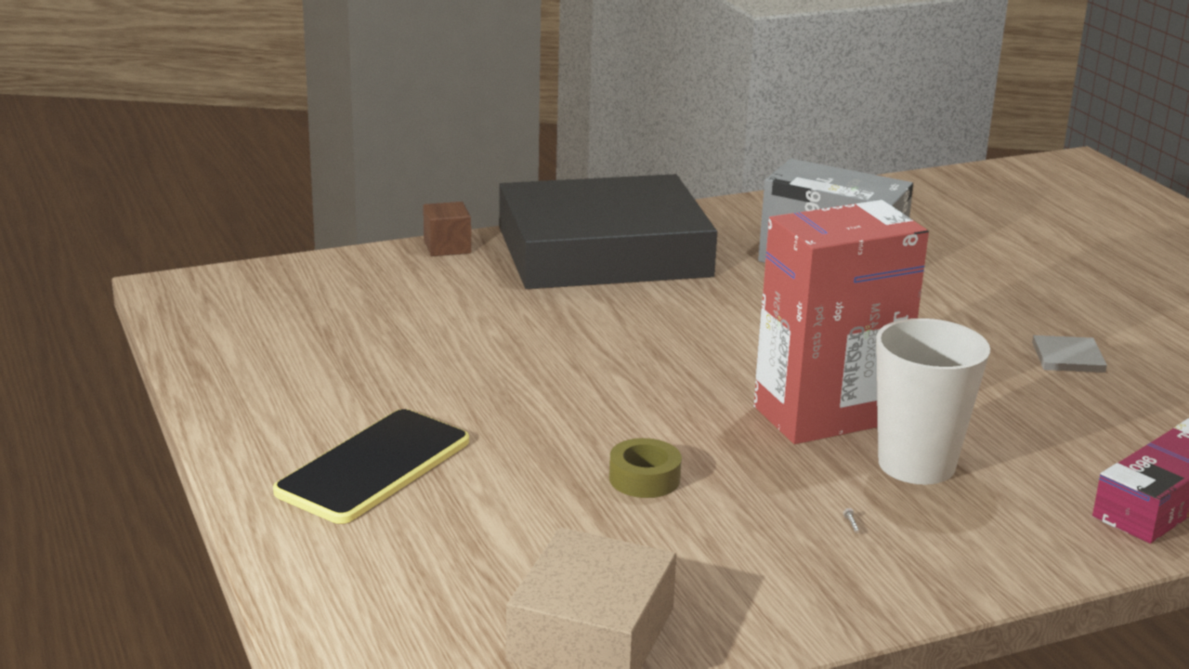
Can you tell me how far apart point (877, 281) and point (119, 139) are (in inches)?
125.93

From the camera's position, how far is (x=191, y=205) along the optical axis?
12.108 feet

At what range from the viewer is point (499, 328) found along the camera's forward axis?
138.4 centimetres

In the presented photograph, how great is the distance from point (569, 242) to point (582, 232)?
1.9 cm

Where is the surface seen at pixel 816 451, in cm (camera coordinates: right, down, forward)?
(16.3, 8.5, 121.8)

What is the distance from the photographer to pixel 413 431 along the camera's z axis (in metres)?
1.21

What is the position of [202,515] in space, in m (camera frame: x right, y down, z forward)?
(-0.266, 0.123, 1.128)

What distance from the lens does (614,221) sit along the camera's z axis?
58.22 inches

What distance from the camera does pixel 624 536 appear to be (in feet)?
3.64

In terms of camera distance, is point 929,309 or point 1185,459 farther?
point 929,309

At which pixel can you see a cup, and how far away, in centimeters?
(926,396), 114.0 centimeters

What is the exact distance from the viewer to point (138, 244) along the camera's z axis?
3.49 meters

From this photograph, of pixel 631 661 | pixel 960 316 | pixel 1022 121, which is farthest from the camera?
pixel 1022 121

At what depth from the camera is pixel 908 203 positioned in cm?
148.8

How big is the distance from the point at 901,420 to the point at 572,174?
2470mm

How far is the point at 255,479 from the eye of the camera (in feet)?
3.81

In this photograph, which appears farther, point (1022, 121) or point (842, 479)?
point (1022, 121)

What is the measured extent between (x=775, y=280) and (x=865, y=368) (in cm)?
9.4
